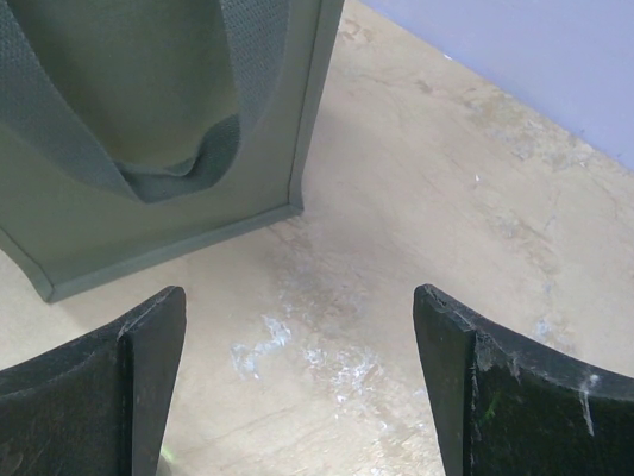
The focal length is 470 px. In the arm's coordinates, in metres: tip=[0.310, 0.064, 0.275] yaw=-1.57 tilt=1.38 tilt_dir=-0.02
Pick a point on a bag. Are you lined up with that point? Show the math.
Bag: pixel (117, 104)
Where the gripper would land if lowered vertically: (264, 413)
Offset right in the image ≈ -0.092 m
Offset up in the image ≈ 0.124 m
Image right, in the arm's axes = (cos(yaw), sin(yaw)) = (cos(-1.57), sin(-1.57)) = (0.001, -1.000)
Image up, in the arm's axes = (-sin(yaw), cos(yaw)) = (1.000, 0.001)
Move = offset right × image right + offset up × image up = -0.092 × (0.001, -1.000) + 0.124 × (1.000, 0.001) = (0.124, 0.092) m
Goal = tip + move = (0.310, 0.064) + (0.124, 0.092) = (0.434, 0.156) m
Length of the move = √(0.124² + 0.092²) = 0.154 m
Lined up (within 0.02 m)? 0.154 ≥ 0.02, so no
